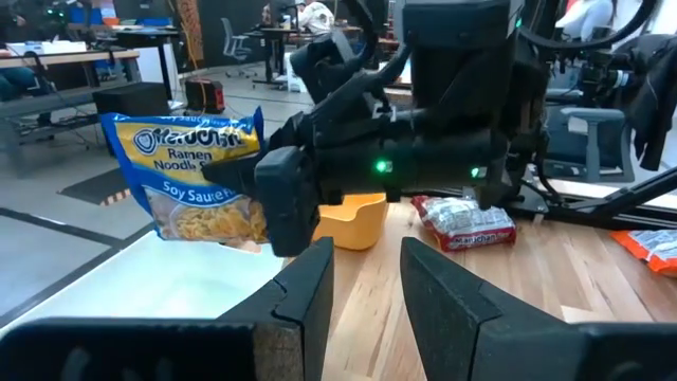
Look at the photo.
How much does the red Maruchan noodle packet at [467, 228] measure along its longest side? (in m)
0.121 meters
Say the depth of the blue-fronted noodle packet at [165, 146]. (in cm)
24.7 centimeters
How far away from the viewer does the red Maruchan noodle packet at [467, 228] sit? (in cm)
46.0 centimeters
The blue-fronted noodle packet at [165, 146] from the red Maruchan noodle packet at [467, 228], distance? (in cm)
37.4 centimeters
